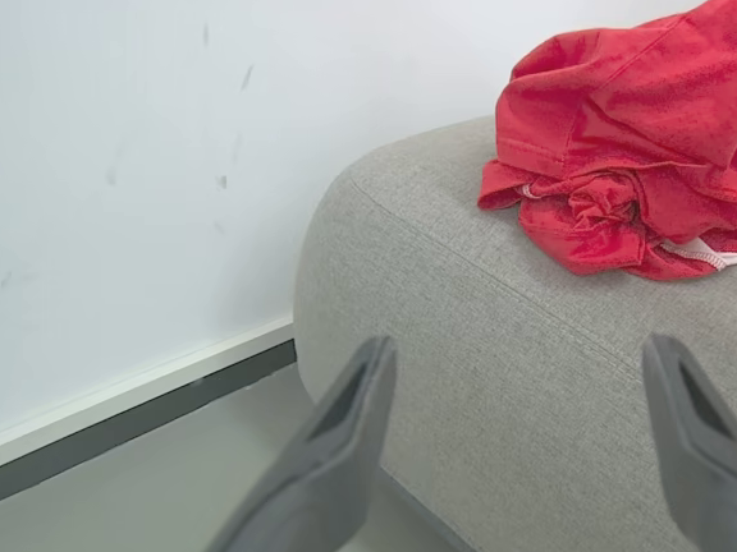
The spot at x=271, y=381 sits twenty-nine inches from the camera.
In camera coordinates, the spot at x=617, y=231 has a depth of fifteen inches.
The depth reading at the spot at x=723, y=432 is three inches.
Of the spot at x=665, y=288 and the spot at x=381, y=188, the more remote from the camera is the spot at x=381, y=188.
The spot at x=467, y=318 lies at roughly sixteen inches from the camera.
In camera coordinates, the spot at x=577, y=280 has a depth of fifteen inches.
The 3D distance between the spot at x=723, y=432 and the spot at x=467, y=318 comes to thirteen inches.
